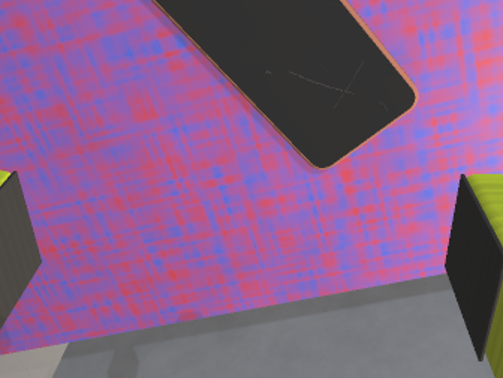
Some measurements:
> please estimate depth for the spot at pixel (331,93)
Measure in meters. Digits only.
0.257
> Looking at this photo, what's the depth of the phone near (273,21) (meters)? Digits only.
0.240
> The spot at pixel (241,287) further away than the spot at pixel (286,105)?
yep
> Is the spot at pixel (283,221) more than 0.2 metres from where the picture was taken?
yep
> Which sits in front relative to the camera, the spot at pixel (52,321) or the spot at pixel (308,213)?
spot at pixel (308,213)
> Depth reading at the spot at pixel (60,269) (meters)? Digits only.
0.340
